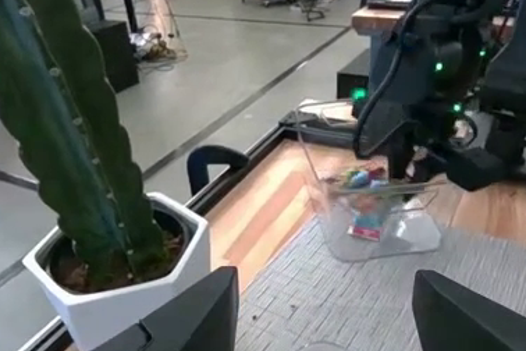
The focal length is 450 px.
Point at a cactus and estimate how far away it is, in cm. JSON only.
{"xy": [35, 55], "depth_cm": 24.9}
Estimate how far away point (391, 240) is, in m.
0.585
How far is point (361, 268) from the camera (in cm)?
55.1
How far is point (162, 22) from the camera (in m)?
4.649
